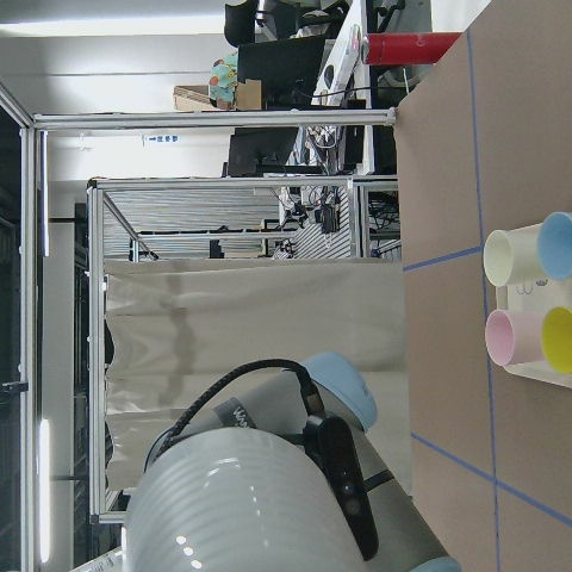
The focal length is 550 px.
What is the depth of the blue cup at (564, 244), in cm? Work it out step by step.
Physical size ≈ 7.4 cm
Edges: (564, 212), (564, 279)
Size in pixels = 279 - 212 = 67 px
Distance from the camera = focal length * physical size / size in pixels = 550 * 7.4 / 67 = 60.7 cm
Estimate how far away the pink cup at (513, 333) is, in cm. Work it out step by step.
Physical size ≈ 6.6 cm
Edges: (513, 311), (515, 362)
Size in pixels = sqrt((515 - 513)^2 + (362 - 311)^2) = 51 px
Distance from the camera = focal length * physical size / size in pixels = 550 * 6.6 / 51 = 71.2 cm
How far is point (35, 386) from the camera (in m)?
1.313
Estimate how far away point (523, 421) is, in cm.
83.9
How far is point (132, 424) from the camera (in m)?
1.878
